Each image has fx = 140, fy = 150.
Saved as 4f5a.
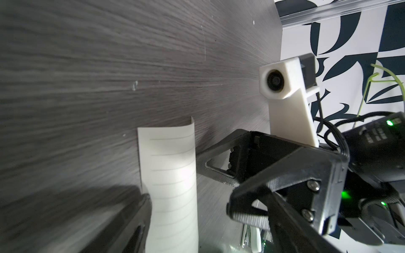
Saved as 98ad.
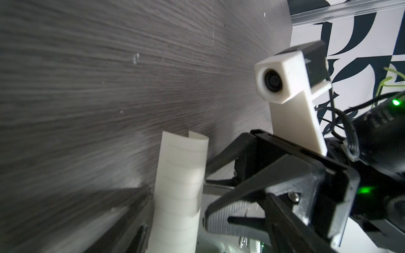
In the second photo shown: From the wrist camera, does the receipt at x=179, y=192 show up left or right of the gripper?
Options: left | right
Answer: left
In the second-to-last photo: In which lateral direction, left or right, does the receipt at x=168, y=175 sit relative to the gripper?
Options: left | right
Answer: left
